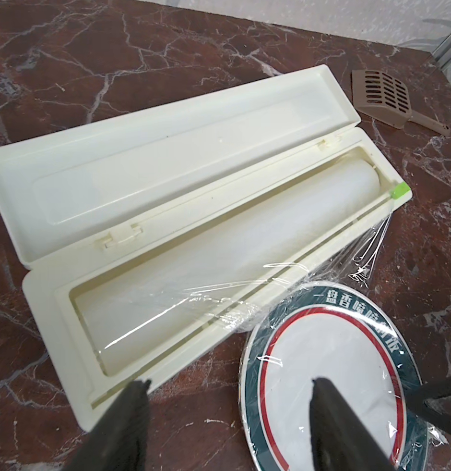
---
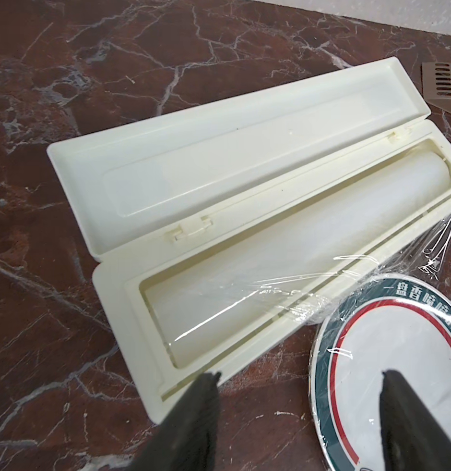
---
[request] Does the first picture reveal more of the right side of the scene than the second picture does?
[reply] yes
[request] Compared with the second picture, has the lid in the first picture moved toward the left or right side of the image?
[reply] left
